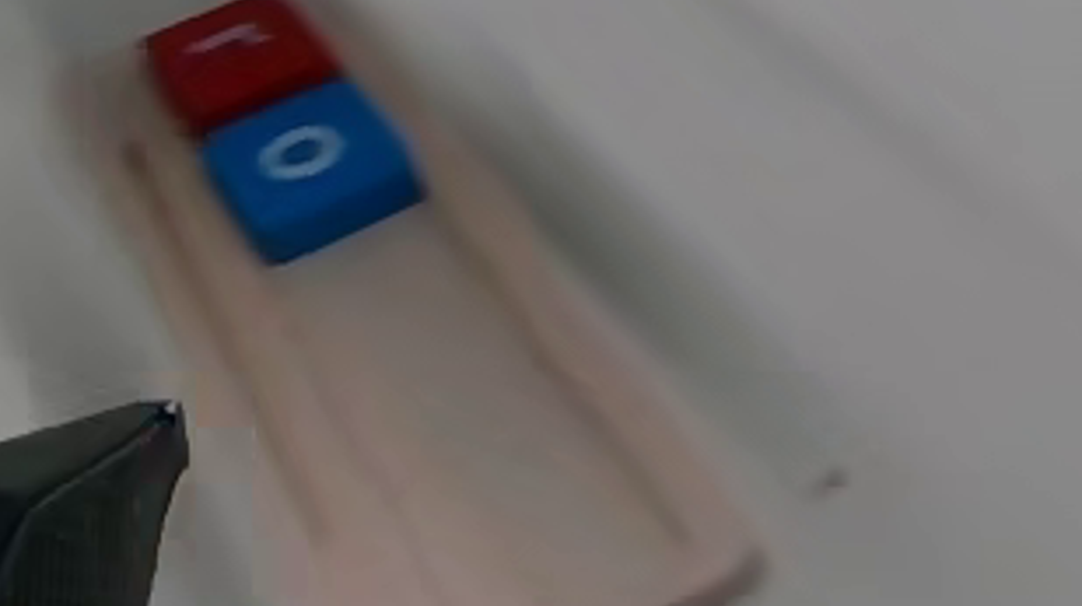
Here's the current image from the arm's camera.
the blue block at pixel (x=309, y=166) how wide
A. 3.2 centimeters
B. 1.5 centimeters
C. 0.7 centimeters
A
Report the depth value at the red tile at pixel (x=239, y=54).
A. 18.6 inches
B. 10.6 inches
B
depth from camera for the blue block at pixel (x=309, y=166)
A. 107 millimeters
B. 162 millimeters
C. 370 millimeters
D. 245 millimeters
D
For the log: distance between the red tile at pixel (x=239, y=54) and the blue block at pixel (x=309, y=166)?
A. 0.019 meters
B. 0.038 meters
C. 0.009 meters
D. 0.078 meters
B
